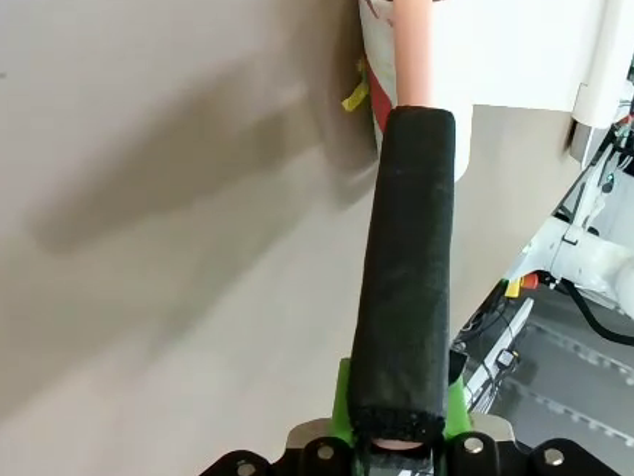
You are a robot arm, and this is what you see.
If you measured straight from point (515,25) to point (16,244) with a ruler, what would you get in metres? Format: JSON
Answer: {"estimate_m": 0.270}
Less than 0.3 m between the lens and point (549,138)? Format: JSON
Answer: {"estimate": false}
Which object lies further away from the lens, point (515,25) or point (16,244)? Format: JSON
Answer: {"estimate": "point (515,25)"}
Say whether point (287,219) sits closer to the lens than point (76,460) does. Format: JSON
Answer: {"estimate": false}
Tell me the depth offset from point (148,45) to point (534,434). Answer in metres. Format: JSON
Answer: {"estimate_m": 2.839}
